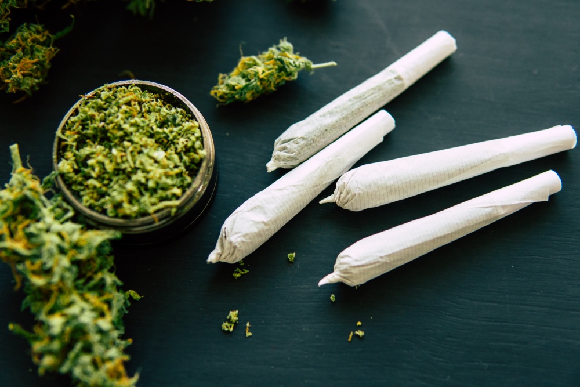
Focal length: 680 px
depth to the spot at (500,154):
221 mm
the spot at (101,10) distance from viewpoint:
239 mm
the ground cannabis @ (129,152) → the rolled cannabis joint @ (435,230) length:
97 mm
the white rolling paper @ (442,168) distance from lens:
218 mm
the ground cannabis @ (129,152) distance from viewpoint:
197 mm
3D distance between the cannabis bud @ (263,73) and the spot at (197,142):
37 mm
